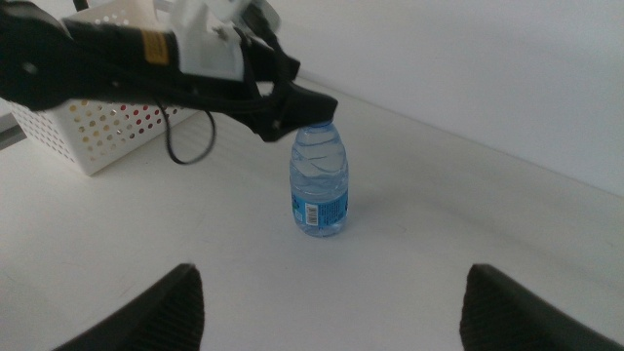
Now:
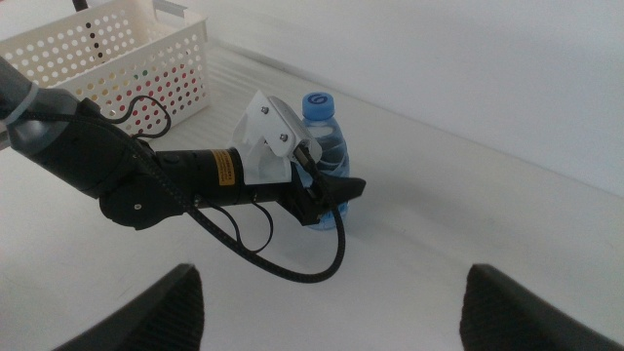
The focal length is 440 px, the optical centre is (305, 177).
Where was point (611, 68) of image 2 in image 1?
[612, 69]
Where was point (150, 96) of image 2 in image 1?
hidden
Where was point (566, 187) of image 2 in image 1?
[567, 188]
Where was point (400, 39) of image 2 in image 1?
[401, 40]
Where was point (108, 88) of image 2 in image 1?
hidden
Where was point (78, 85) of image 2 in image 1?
hidden
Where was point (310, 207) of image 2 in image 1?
moved
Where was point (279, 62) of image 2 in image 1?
hidden
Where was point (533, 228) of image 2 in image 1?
[534, 229]
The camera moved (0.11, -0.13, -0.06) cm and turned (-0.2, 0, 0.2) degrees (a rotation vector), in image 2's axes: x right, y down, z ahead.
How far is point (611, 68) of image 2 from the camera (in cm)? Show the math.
In image 1: (612, 69)
Lens distortion: small
With the camera's turn undone = (612, 69) rotated by (0.2, 0, -0.2) degrees = (612, 66)
Shift in y = 66 - 68 = -2 px, too small to triangulate
Depth: about 49.2 cm
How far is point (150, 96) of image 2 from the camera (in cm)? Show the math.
In image 1: hidden, so can't triangulate
Depth: about 61.1 cm
